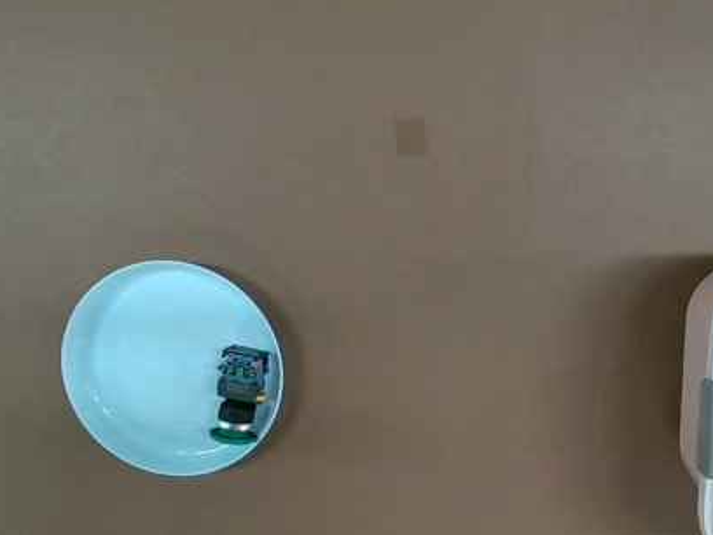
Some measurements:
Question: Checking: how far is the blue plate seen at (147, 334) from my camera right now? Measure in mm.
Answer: 573 millimetres

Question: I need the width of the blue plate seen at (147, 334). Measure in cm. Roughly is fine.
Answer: 19 centimetres

